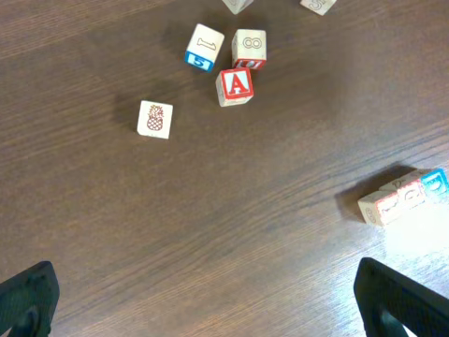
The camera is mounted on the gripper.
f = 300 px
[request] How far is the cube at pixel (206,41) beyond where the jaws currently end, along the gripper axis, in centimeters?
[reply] 25.4 cm
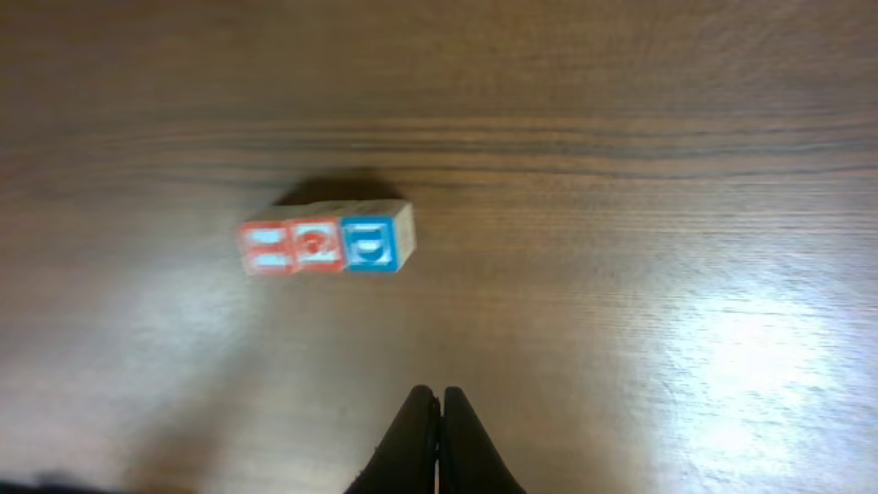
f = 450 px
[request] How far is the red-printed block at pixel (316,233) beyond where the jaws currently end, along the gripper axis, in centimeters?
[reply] 13.1 cm
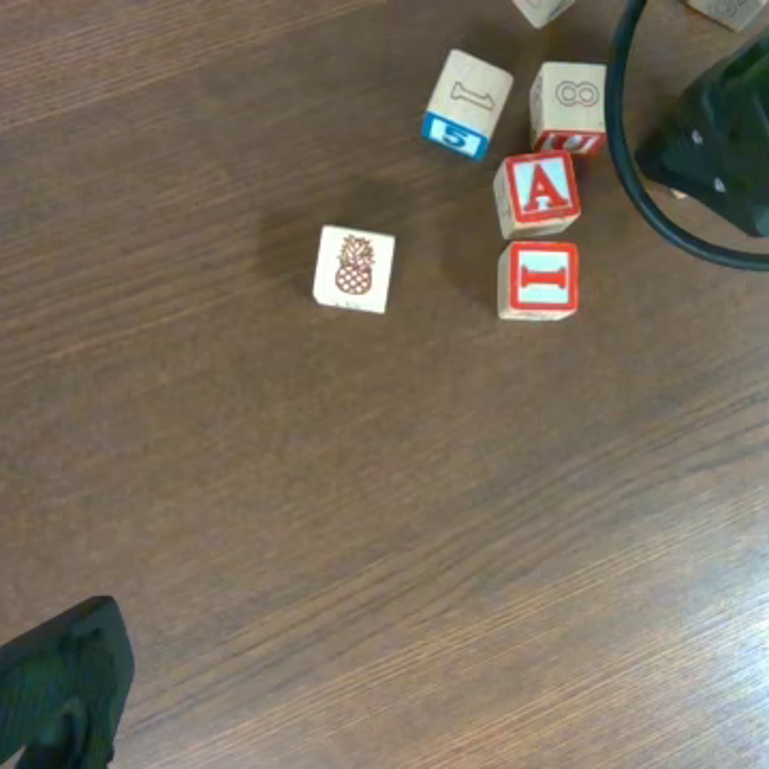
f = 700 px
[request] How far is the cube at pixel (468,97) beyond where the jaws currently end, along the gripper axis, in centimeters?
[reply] 25.2 cm
